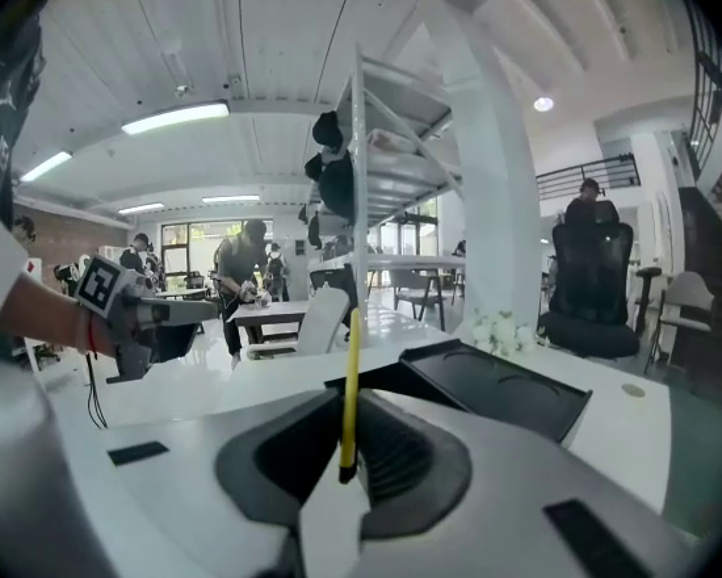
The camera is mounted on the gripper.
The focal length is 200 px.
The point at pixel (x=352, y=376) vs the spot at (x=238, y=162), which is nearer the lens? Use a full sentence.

In the comparison between the point at pixel (x=352, y=376) and the spot at (x=238, y=162), the closer to the camera is the point at pixel (x=352, y=376).

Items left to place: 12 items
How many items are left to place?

12 items

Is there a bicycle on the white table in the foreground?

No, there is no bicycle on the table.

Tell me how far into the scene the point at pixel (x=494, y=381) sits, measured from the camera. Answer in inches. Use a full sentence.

From the lens, the point at pixel (x=494, y=381) is about 9.0 inches away.

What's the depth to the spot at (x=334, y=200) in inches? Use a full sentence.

In camera coordinates, the spot at (x=334, y=200) has a depth of 25.1 inches.

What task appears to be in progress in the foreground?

The gripper appears to be handling a slender yellow object near a black tray on a white table.

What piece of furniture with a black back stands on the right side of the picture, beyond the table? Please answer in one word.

Chair

